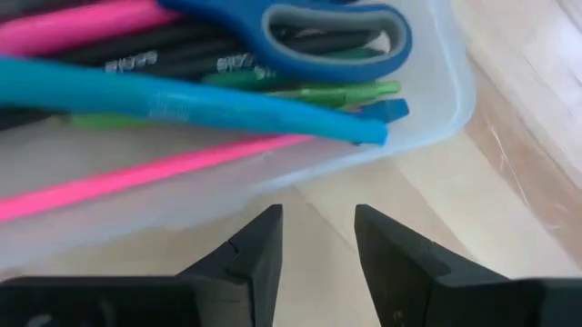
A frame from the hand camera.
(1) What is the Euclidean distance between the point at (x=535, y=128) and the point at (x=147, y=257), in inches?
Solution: 8.3 inches
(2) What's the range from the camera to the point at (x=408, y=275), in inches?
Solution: 2.7 inches
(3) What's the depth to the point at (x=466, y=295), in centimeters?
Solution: 5.0 centimeters
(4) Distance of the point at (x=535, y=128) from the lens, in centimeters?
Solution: 16.8 centimeters
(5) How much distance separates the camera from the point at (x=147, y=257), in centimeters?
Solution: 11.7 centimeters
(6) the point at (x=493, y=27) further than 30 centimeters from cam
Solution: no
